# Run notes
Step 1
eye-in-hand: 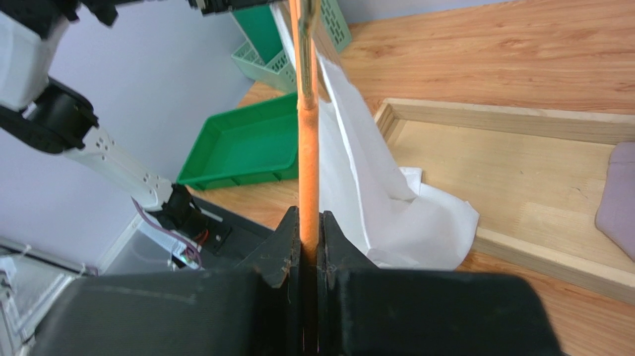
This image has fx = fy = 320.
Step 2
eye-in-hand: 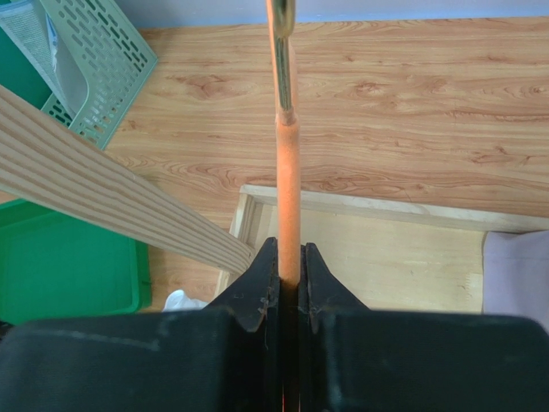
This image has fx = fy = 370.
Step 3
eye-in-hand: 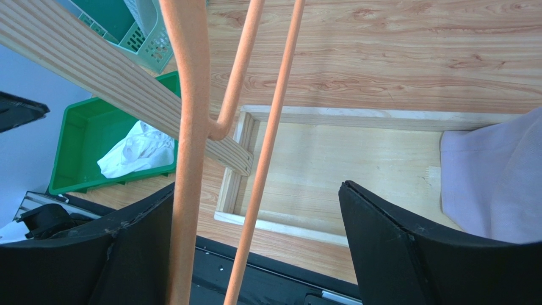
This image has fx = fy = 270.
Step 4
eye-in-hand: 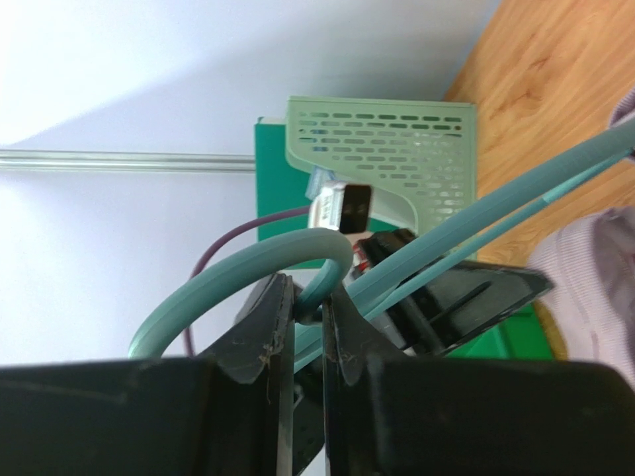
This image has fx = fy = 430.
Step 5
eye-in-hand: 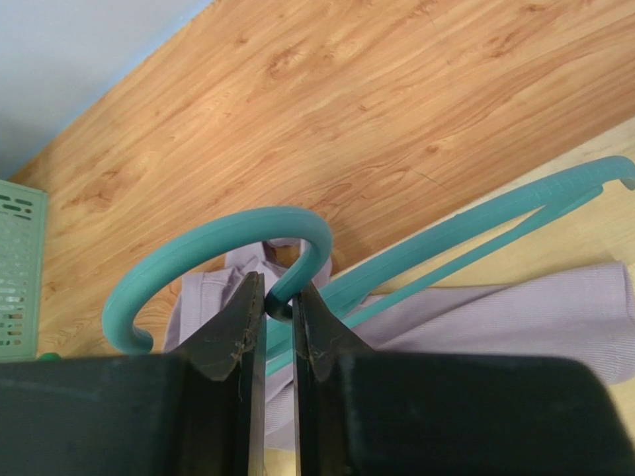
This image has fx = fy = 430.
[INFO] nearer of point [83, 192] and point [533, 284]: point [533, 284]
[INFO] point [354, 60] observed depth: 441 mm
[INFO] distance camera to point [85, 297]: 560 mm
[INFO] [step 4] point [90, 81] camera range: 701 mm
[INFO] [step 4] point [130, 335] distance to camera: 848 mm
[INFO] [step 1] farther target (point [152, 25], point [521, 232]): point [152, 25]
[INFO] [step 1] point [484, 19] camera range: 740 mm
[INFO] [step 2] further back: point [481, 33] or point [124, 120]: point [124, 120]
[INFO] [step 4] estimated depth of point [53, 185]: 919 mm
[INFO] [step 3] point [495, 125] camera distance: 418 mm
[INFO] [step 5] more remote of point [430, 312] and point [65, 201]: point [65, 201]
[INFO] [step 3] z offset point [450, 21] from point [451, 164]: 87 mm
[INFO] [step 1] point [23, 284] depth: 889 mm
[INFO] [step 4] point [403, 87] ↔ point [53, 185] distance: 763 mm
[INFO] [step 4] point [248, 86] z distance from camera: 723 mm
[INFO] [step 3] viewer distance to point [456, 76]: 500 mm
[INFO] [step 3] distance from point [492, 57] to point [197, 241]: 661 mm
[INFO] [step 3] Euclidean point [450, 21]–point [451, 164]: 300 mm
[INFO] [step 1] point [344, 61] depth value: 911 mm
